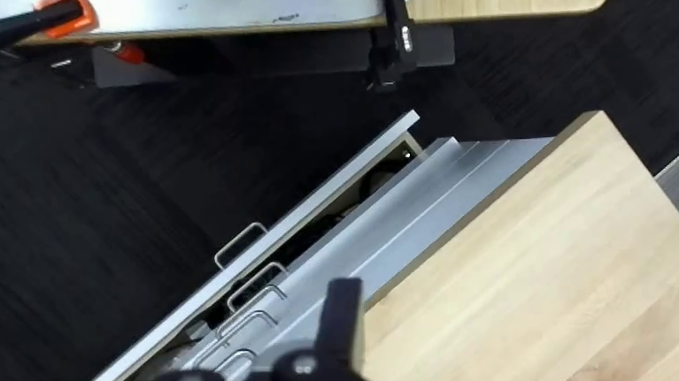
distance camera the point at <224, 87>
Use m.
1.355 meters

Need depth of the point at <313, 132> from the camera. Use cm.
136.6 centimeters

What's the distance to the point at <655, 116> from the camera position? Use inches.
54.3 inches

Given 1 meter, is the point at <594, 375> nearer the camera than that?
yes

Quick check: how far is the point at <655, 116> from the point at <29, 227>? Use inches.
52.2 inches

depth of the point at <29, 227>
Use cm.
136.8 centimeters

